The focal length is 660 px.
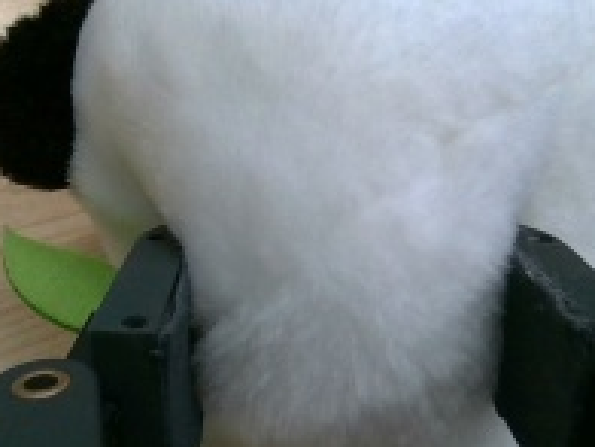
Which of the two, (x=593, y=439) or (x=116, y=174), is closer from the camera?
(x=593, y=439)

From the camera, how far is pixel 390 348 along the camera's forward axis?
10.3 centimetres

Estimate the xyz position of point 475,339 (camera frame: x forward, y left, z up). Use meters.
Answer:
(0.095, -0.026, -0.017)

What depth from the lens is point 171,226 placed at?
101 mm

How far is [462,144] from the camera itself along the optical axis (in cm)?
10.4

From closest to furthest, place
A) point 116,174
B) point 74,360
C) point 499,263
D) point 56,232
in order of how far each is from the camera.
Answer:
point 74,360 < point 499,263 < point 116,174 < point 56,232

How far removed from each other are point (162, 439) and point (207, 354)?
0.097 ft

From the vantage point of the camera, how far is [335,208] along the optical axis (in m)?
0.101

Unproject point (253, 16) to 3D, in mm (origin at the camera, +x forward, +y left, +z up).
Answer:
(104, 7, 32)

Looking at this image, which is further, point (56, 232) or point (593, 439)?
point (56, 232)

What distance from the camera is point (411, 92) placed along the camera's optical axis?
0.332 feet

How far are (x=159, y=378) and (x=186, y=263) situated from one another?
0.096ft

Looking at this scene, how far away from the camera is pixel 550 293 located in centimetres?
8.1

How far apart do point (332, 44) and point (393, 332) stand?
4.5 centimetres

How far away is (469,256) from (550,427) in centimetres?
2.9

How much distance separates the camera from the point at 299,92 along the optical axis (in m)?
0.102

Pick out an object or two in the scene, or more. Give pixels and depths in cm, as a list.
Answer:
- small green leaf (56, 278): 14.3 cm

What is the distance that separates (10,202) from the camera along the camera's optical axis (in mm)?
172
